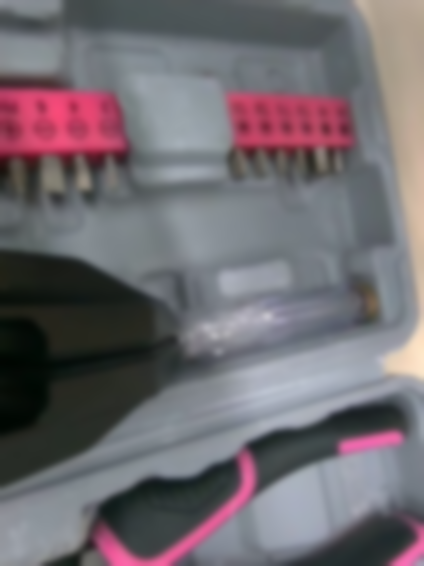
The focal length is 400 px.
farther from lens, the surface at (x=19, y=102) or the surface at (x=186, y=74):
The surface at (x=186, y=74)
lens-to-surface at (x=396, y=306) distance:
0.129 metres
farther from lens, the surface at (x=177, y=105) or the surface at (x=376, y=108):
The surface at (x=376, y=108)
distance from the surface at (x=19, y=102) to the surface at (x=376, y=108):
0.109 metres
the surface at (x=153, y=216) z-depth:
0.114 metres
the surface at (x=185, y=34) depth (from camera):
0.126 metres
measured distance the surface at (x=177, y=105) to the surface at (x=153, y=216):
0.031 metres
